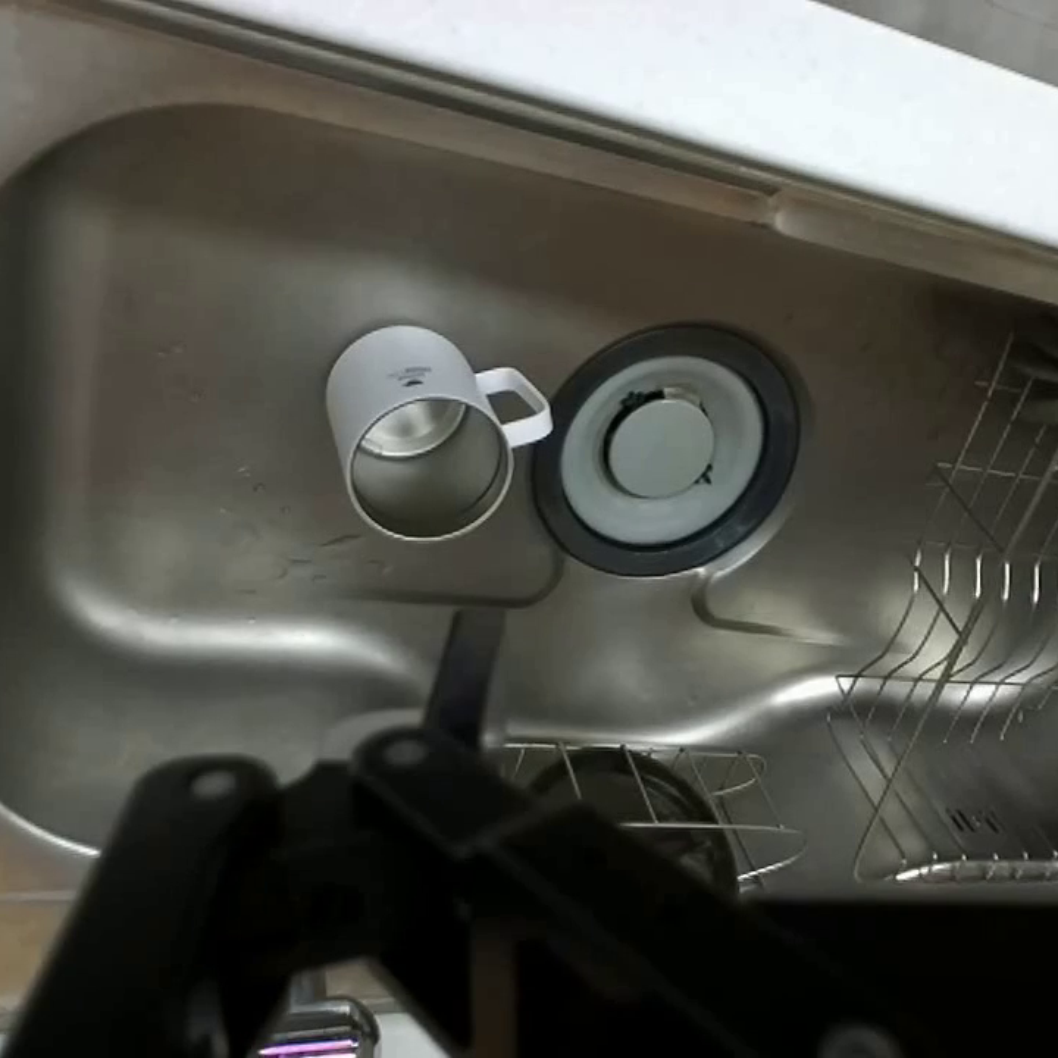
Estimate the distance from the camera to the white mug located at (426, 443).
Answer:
The z-distance from the camera to the white mug located at (426, 443) is 63.5 centimeters.
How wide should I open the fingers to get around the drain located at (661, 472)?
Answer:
The width across the drain located at (661, 472) works out to 18.0 centimeters.
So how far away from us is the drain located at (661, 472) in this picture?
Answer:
Judging by eye, the drain located at (661, 472) is 73.6 centimeters from the camera.
